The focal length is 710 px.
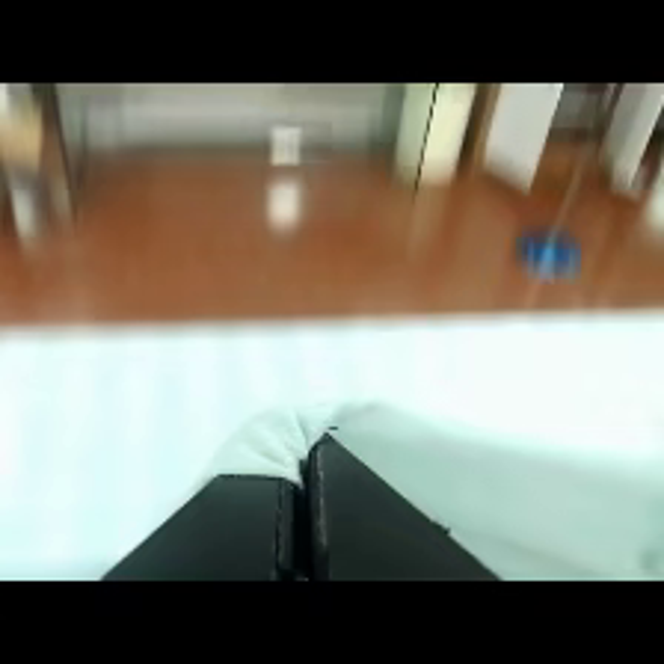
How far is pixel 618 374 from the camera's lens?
3.264ft

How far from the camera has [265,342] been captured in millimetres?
986

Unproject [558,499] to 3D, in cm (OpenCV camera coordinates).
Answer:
(28.7, 18.0, 81.8)

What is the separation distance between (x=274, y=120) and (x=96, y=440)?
1.571 meters

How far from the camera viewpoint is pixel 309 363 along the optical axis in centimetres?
96.2

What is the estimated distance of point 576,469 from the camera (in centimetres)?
85.6

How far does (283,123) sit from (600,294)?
3.472 feet

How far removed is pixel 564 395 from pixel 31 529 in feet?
2.226

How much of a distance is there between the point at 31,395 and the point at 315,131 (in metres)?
1.562

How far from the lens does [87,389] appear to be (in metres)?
0.892

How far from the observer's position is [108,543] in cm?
73.0

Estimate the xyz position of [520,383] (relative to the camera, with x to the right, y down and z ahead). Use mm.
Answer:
(286, 55, 965)

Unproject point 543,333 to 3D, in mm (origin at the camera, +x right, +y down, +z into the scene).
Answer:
(347, -15, 1052)

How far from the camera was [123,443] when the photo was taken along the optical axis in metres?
0.831

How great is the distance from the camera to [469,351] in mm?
1008

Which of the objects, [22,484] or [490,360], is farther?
[490,360]

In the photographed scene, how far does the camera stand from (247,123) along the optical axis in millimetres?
2171

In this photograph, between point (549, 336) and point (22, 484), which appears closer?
point (22, 484)

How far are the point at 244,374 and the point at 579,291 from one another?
3.907 feet

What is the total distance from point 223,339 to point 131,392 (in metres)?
0.154
